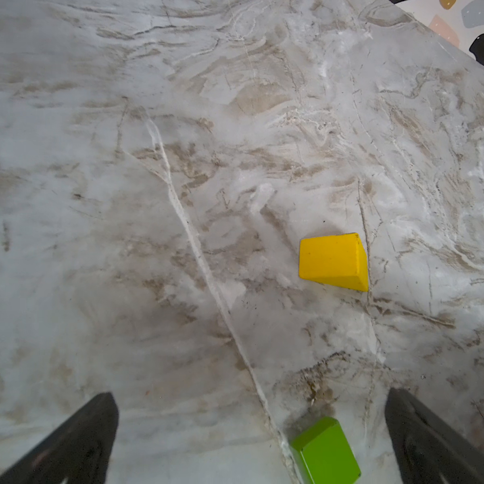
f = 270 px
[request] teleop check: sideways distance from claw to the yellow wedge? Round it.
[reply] Just about 6 cm right.
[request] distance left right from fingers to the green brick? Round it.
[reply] Just about 4 cm right.
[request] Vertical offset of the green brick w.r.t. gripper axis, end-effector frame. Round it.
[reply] Approximately 7 cm down.
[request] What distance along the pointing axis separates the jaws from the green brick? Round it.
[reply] Looks like 3 cm.
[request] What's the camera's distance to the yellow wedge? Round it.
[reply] Estimated at 19 cm.
